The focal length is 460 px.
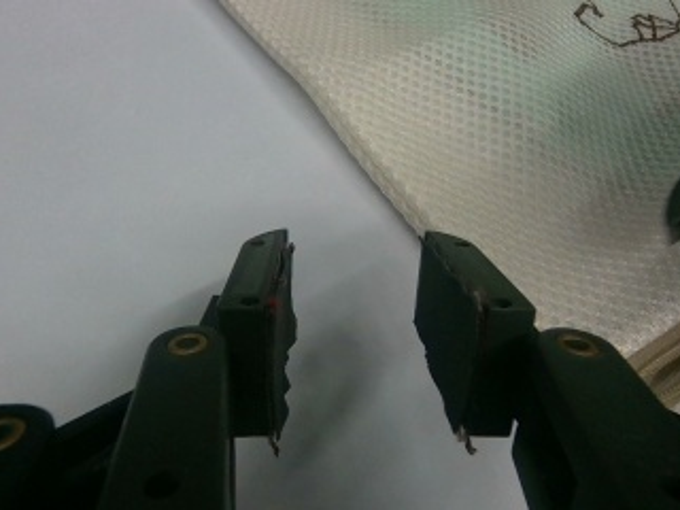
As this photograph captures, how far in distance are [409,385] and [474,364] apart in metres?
0.054

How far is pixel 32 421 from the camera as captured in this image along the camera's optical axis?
58 mm

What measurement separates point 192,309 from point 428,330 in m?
0.067

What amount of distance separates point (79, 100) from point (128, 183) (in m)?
0.042

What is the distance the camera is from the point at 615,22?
201 mm

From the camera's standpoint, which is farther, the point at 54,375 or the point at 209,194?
the point at 209,194

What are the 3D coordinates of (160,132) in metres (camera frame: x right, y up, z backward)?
(-0.062, 0.042, -0.155)

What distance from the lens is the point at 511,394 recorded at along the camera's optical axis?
0.075 m

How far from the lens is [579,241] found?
0.500 feet

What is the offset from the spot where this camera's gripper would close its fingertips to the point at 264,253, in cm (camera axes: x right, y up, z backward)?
(-1.8, 0.2, 2.2)

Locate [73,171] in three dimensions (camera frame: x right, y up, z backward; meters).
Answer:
(-0.086, 0.027, -0.143)

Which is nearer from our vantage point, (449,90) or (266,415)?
(266,415)

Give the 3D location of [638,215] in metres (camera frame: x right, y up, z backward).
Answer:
(0.100, 0.013, -0.160)

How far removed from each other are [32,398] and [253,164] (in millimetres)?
93

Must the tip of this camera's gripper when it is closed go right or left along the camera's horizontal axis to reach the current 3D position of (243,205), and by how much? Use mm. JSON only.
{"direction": "left", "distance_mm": 34}

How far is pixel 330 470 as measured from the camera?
0.367ft

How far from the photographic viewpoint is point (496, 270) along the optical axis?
84 millimetres

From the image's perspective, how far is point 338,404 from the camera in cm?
12.0

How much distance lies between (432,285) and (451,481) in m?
0.055

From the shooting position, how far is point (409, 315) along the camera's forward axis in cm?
13.5

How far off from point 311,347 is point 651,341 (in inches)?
3.79

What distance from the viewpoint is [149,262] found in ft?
0.431

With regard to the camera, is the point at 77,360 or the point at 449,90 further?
the point at 449,90

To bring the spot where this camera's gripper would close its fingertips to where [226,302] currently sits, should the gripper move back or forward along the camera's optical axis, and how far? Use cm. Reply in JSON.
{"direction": "back", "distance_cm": 3.7}

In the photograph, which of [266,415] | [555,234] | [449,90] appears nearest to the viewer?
[266,415]

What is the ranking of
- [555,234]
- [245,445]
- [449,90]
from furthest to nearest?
[449,90] → [555,234] → [245,445]

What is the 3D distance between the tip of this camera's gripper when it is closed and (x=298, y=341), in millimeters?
30
